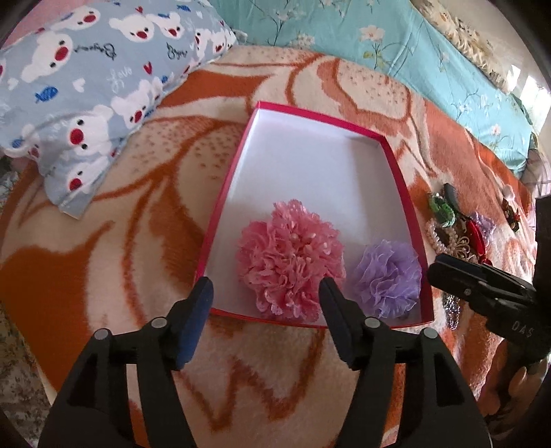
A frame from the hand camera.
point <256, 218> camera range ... 7.9 inches
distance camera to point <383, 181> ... 10.2 inches
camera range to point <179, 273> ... 6.5 inches
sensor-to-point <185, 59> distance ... 10.5 inches
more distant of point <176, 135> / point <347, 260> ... Point <176, 135>
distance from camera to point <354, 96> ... 14.6 inches
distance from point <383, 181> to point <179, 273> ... 10.8 inches
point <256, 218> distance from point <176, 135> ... 6.8 inches
